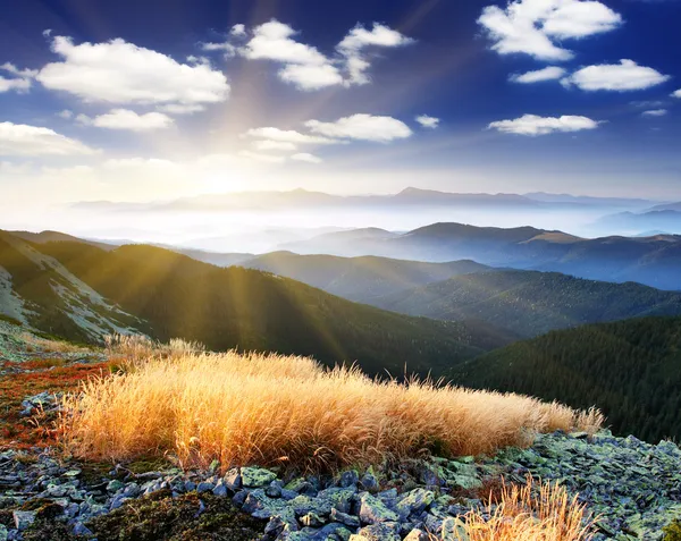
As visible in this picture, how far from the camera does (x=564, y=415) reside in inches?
454

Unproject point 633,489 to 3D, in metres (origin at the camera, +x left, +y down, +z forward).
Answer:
(-4.83, 3.61, 6.91)

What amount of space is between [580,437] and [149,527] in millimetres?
9804

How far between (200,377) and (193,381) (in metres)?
0.77

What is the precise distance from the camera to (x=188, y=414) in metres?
5.83

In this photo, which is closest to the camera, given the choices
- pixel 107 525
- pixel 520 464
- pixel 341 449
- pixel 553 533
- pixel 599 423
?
pixel 553 533

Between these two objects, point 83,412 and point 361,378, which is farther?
point 361,378

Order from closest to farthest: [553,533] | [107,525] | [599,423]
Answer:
[553,533] → [107,525] → [599,423]

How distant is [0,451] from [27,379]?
20.2ft

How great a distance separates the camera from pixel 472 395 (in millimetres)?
10195

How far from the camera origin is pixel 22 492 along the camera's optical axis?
4656 millimetres

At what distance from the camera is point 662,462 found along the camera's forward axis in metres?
8.42

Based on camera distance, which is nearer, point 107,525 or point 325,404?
point 107,525

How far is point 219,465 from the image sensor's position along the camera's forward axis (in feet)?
17.4

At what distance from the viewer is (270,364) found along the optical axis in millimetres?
12070

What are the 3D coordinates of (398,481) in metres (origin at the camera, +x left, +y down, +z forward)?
(-0.79, 2.87, 5.70)

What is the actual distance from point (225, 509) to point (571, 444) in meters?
7.82

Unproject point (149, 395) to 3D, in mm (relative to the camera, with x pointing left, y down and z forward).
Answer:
(2934, 1916, 6438)

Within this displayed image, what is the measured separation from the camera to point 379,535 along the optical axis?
12.6 ft

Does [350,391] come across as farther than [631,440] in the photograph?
No

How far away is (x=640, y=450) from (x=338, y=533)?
8.43m

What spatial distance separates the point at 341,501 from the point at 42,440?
483 centimetres

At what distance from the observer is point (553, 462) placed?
25.3 ft
